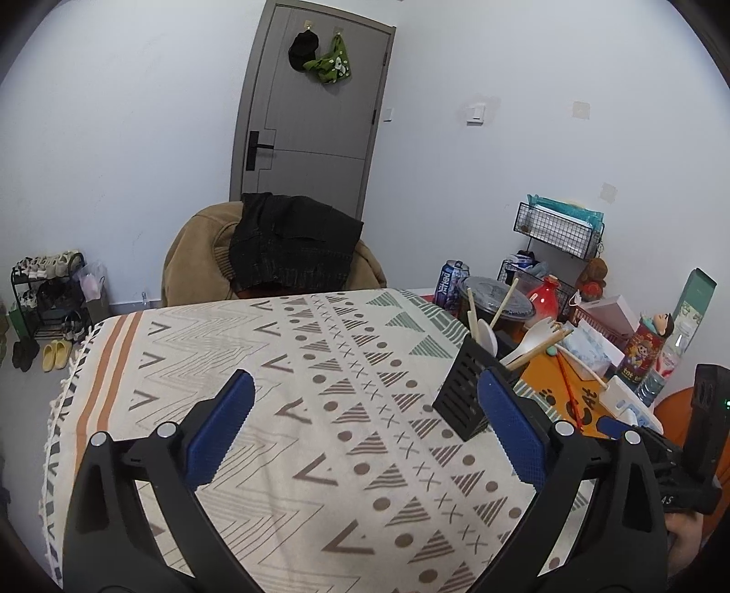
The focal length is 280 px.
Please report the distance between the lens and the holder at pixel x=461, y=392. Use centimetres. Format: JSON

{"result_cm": 31.4}

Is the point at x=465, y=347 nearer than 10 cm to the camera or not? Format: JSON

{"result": false}

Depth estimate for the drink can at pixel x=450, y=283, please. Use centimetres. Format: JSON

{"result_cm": 58.1}

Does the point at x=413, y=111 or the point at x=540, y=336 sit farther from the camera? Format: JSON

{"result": "point at x=413, y=111"}

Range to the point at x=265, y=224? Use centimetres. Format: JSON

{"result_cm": 56.9}

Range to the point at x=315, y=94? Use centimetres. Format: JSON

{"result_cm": 135.4}

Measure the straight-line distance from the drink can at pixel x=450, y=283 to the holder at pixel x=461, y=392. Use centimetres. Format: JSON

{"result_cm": 30.8}

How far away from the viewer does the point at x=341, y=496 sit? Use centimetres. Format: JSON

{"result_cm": 22.4}

